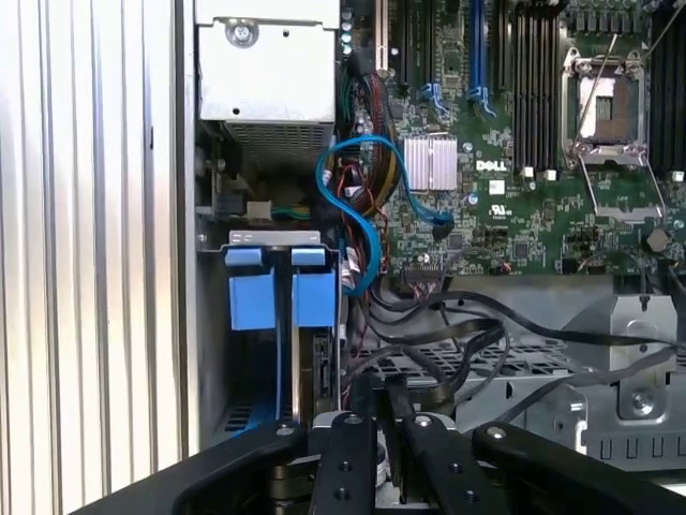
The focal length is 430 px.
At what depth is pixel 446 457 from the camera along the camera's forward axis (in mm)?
88

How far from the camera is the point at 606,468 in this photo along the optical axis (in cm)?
8.4

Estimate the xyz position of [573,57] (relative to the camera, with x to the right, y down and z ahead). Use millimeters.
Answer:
(196, -174, 356)

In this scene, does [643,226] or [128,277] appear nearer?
[128,277]

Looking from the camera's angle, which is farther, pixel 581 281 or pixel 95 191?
pixel 581 281

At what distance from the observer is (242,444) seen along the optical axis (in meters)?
0.10

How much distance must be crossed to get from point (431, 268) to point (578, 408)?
0.514ft

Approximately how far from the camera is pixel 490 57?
1.134 feet

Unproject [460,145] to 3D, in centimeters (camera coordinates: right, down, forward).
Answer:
(9.8, -9.7, 35.0)

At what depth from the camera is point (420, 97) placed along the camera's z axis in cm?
34.4

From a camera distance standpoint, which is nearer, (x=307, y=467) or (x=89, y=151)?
(x=307, y=467)

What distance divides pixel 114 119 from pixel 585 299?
0.43 metres

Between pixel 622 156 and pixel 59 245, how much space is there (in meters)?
0.47

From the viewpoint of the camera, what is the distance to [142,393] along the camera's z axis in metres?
0.35

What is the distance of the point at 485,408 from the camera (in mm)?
280

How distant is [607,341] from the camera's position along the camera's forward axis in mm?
284

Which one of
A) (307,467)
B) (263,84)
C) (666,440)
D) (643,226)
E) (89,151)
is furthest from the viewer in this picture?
(643,226)

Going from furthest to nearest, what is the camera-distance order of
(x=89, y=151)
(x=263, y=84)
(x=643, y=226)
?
(x=643, y=226) > (x=89, y=151) > (x=263, y=84)

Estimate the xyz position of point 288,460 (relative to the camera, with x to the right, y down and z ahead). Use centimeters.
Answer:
(-1.2, 4.6, 9.9)

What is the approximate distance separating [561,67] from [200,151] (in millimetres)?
315

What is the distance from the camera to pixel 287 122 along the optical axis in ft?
0.64

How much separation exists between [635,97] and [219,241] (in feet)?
1.22

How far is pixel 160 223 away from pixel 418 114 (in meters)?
0.23
